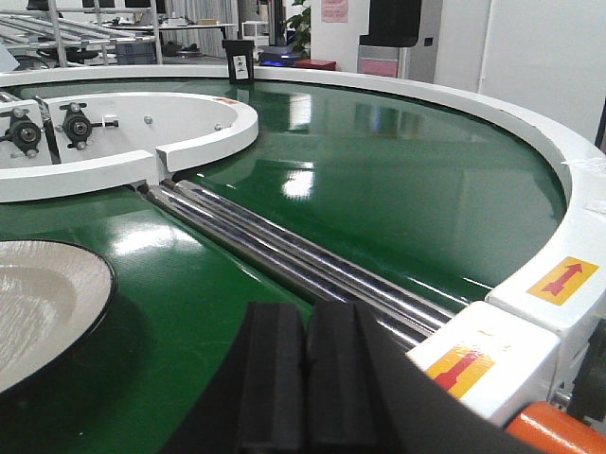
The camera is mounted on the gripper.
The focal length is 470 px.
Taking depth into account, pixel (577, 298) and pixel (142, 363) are 0.305 m apart.
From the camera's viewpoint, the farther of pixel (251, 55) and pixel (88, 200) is pixel (251, 55).
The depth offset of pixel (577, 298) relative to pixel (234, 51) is -1.089 m.
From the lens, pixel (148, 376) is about 0.321 m away.
